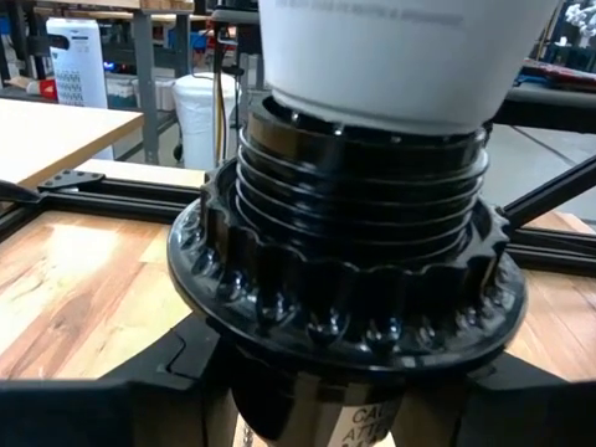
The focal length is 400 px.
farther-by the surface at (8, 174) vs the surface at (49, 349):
245 mm.
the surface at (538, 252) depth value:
481 mm.
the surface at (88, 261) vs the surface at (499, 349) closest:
The surface at (499, 349).
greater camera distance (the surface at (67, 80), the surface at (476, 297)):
The surface at (67, 80).
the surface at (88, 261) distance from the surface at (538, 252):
496 mm.
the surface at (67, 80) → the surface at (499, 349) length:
1603 mm.
